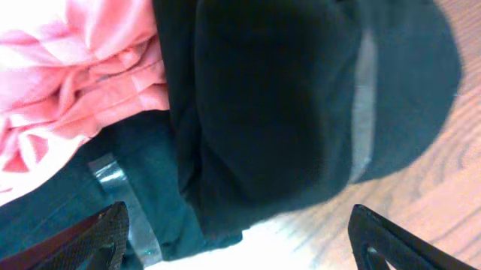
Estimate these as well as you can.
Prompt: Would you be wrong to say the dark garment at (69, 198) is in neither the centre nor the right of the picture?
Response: no

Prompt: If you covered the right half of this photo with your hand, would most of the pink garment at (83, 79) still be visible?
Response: yes

